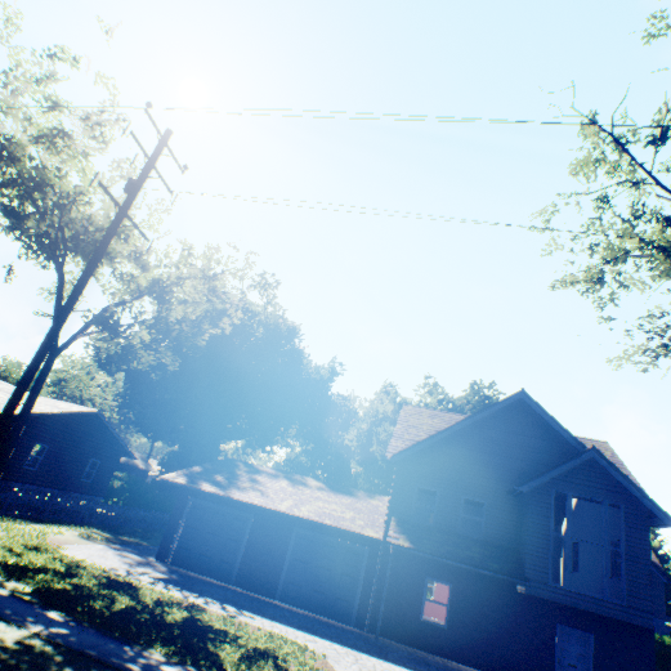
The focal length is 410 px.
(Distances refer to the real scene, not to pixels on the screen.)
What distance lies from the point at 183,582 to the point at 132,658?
8.85 m

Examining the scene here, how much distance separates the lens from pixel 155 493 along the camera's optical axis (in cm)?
4080

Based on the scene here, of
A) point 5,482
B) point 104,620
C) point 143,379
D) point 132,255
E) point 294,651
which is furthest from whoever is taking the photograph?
point 143,379

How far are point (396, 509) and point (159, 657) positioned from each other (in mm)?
11898

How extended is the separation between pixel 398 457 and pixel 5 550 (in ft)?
48.7

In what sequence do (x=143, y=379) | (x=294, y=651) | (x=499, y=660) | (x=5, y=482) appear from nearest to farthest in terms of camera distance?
(x=294, y=651)
(x=499, y=660)
(x=5, y=482)
(x=143, y=379)

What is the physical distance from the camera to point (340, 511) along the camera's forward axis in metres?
18.8

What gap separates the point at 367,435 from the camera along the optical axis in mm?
57002

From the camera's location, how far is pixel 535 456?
18239 millimetres

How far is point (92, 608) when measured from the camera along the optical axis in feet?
31.9

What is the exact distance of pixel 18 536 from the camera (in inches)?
603

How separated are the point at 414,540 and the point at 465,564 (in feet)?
6.85

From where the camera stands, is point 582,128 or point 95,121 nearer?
point 582,128

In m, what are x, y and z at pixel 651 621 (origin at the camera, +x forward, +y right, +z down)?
(14.10, 10.92, 9.98)

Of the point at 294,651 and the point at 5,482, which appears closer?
the point at 294,651

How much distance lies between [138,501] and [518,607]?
1423 inches

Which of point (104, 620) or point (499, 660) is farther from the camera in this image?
point (499, 660)

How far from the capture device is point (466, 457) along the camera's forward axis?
18.7 meters

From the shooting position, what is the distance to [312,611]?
659 inches

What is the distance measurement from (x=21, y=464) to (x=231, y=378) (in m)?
24.6

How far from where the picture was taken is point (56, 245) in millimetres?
18640

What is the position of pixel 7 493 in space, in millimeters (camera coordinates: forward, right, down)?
(18469, -15251, 7431)

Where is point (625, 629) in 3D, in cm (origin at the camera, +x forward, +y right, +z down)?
(1497, 1067, 1091)
